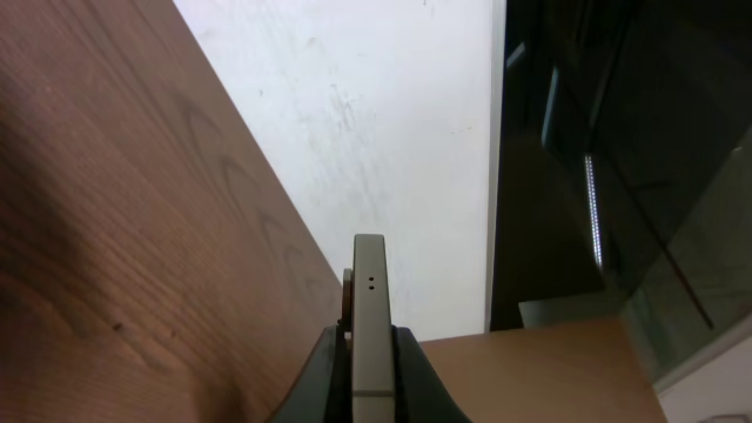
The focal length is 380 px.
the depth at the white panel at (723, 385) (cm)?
It's about 202.9 cm away.

